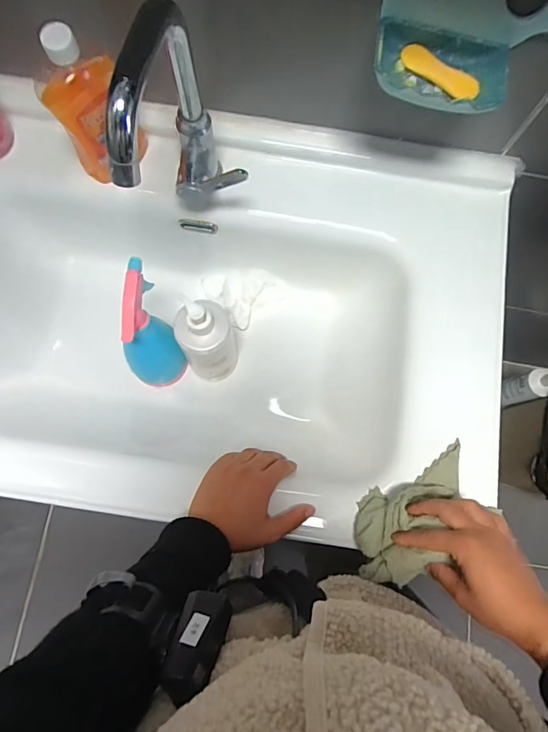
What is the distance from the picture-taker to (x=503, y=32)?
39.1 centimetres

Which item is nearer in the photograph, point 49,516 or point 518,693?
point 518,693

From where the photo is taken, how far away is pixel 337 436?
2.120ft

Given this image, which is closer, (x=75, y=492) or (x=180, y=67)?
(x=180, y=67)

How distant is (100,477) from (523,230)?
1048 millimetres

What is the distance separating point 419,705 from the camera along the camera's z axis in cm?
17.4

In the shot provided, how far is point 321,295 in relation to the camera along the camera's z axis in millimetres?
637

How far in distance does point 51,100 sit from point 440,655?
23.18 inches

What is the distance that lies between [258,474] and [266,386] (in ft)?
0.845

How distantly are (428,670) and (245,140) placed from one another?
585 millimetres

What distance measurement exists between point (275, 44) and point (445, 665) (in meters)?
0.691

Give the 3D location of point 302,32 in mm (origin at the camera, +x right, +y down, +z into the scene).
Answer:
(38, -447, 563)

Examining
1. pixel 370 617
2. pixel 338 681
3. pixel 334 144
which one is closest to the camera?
pixel 338 681

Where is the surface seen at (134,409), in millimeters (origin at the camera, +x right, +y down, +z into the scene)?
(-230, 71, 693)

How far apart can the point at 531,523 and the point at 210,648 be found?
56.90 inches

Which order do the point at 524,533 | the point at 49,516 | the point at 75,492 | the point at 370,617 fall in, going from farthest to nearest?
the point at 524,533, the point at 49,516, the point at 75,492, the point at 370,617

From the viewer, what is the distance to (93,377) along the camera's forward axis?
0.656 meters

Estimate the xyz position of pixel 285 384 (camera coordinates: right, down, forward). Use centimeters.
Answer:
(1.9, 3.1, 68.8)

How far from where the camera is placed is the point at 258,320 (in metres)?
0.695

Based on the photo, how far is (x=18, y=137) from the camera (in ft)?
1.796

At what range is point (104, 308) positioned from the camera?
0.637 m

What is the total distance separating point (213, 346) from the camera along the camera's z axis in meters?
0.519

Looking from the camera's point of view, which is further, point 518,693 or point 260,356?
point 260,356
